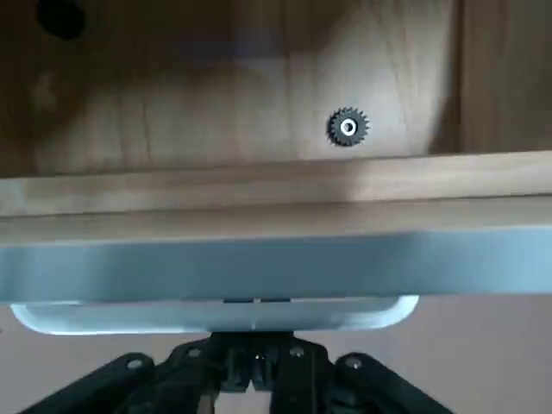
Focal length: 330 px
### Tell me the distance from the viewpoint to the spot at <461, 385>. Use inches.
15.9 in

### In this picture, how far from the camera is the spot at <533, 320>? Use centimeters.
38.5 cm

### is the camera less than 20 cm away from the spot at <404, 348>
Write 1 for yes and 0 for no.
0

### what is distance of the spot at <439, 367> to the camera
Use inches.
15.8 in

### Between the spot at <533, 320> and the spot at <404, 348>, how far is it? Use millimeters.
151 mm

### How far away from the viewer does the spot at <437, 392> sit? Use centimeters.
40.7 cm

